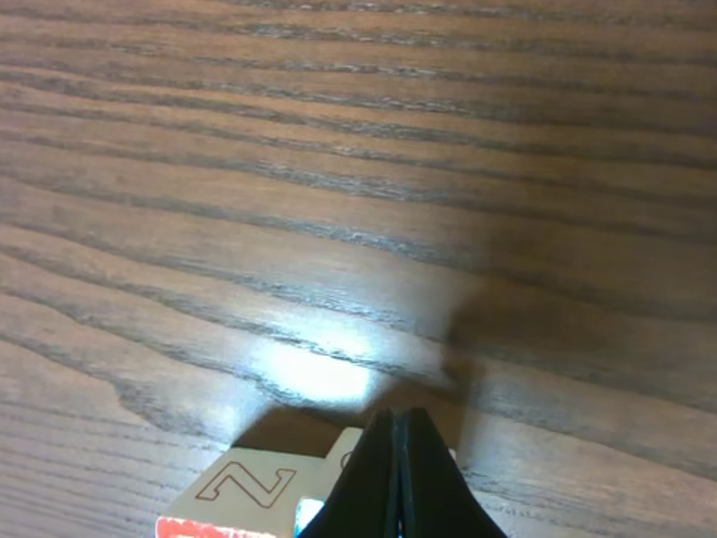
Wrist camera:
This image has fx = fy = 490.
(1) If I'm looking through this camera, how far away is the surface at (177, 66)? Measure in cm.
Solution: 12 cm
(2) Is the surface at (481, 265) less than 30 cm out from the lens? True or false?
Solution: true
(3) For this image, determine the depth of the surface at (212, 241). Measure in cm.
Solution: 13 cm
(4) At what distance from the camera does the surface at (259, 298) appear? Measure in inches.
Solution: 5 in
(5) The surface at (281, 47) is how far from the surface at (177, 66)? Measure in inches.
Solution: 1 in
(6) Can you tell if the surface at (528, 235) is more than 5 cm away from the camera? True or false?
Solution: true
